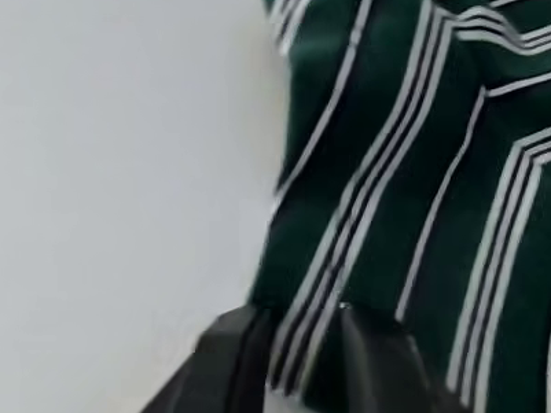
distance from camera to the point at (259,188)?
11.8 centimetres

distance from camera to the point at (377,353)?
6.9 centimetres

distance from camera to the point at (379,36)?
12.2 centimetres

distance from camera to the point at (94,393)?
9.6 centimetres

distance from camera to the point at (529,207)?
11.6 centimetres

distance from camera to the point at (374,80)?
11.8 centimetres

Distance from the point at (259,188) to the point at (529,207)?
7.6 centimetres

